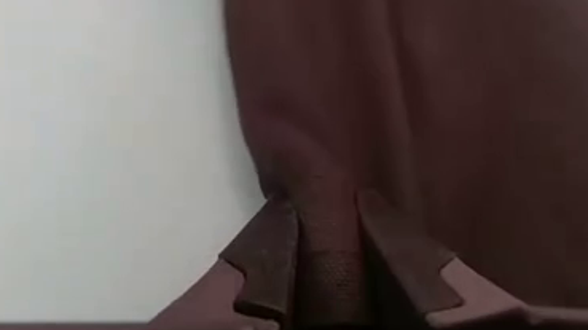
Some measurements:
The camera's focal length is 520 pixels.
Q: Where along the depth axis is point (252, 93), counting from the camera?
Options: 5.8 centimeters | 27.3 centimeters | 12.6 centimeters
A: 12.6 centimeters
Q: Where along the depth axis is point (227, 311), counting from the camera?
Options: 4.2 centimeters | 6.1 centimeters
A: 6.1 centimeters
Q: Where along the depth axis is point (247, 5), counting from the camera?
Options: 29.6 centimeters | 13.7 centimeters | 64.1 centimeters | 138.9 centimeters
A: 13.7 centimeters
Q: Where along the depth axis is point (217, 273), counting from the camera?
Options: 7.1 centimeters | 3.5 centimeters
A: 7.1 centimeters
